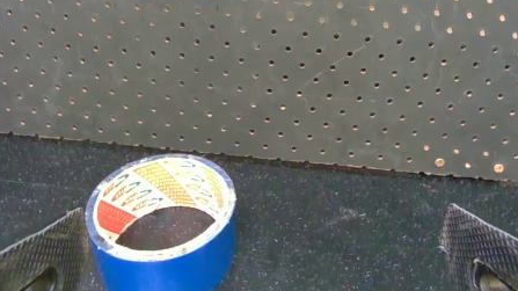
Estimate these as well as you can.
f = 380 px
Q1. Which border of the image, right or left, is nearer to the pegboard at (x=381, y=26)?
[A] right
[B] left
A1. A

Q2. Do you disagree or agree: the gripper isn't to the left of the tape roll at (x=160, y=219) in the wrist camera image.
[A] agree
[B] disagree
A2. A

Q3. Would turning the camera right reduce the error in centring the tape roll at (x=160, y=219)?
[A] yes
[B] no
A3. B

